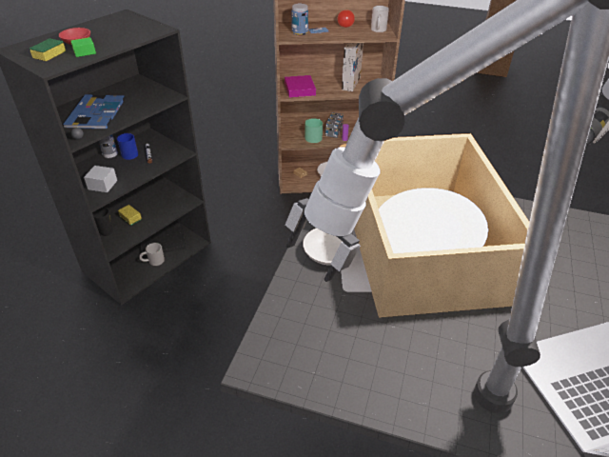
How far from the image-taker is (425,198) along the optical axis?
1.225 meters

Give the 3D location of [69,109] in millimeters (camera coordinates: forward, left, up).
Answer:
(1929, 872, 440)

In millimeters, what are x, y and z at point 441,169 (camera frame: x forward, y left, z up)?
(1317, -346, 148)

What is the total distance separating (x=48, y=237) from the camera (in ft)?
8.394

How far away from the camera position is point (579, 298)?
1.103 m

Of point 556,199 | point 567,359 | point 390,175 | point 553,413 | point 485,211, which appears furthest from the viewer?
point 390,175

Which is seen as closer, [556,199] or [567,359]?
[556,199]

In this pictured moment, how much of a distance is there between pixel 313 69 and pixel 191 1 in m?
3.088

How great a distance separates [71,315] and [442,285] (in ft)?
5.733

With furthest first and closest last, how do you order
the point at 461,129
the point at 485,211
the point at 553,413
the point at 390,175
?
the point at 461,129, the point at 390,175, the point at 485,211, the point at 553,413

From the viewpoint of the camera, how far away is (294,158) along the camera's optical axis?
298.2 centimetres

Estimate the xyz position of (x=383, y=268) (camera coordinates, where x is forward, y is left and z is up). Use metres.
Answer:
(0.994, -0.150, -0.076)

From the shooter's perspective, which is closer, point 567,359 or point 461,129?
point 567,359

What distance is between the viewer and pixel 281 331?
1029 millimetres

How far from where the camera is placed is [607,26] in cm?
47.5

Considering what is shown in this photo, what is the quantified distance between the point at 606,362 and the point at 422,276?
0.377 metres

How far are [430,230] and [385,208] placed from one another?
0.117 metres

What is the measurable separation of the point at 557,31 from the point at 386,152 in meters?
4.243

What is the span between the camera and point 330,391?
93.2 centimetres

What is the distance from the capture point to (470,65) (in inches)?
20.81

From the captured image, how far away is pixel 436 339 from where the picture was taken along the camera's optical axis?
3.346 feet

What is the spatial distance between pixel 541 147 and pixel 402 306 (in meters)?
2.608
